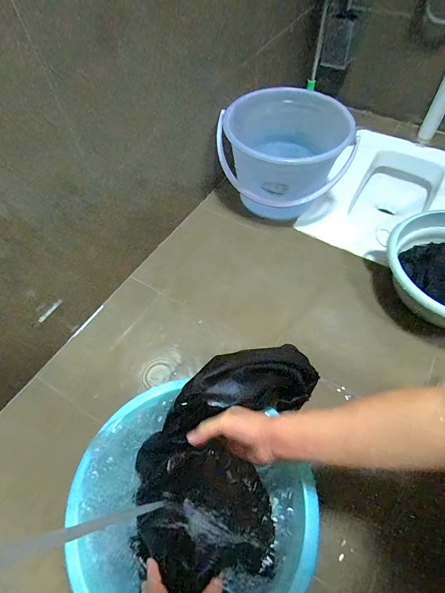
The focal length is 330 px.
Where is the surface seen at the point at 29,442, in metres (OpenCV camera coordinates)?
(-0.362, 0.274, 0.619)

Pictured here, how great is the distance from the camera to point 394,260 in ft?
2.267

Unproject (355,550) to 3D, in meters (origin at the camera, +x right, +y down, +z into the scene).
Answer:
(0.212, 0.406, 0.526)

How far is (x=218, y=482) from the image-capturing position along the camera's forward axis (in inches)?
19.60

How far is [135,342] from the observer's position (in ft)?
2.435

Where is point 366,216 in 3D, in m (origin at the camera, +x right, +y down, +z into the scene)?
(0.500, -0.278, 1.143)

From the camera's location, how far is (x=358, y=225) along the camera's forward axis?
117.5cm

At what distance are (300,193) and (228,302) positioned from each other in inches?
12.81

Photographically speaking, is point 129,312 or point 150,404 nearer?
point 150,404

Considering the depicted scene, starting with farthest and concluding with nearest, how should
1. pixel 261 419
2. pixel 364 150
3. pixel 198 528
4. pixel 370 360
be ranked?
pixel 364 150, pixel 370 360, pixel 198 528, pixel 261 419

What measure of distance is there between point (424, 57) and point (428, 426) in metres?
1.117

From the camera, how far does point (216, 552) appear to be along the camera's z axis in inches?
17.74

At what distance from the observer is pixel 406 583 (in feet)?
1.617

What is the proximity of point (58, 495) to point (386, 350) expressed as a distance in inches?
27.39

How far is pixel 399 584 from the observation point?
1.626 feet

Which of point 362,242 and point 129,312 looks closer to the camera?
point 129,312

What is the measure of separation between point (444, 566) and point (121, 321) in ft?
2.332

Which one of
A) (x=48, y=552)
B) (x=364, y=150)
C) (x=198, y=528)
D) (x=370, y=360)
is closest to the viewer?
(x=198, y=528)

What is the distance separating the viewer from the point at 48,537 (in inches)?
21.40

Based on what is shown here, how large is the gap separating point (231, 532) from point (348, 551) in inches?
8.35

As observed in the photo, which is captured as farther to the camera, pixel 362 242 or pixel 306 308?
pixel 362 242

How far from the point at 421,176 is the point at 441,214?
37.8 cm

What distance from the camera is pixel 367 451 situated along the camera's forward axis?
1.167 ft
